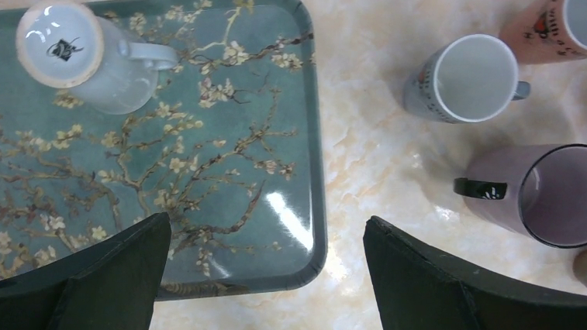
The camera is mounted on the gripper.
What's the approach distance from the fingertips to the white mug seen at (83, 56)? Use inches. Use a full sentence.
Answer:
Projected onto the approach axis, the distance from the fingertips to the white mug seen at (83, 56) comes to 6 inches.
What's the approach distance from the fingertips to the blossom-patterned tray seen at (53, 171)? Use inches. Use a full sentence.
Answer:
Projected onto the approach axis, the distance from the fingertips to the blossom-patterned tray seen at (53, 171) comes to 6 inches.
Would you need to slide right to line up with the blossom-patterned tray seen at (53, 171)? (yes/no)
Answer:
no
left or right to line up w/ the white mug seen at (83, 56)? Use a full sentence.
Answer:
Relative to the gripper, the white mug seen at (83, 56) is on the left.
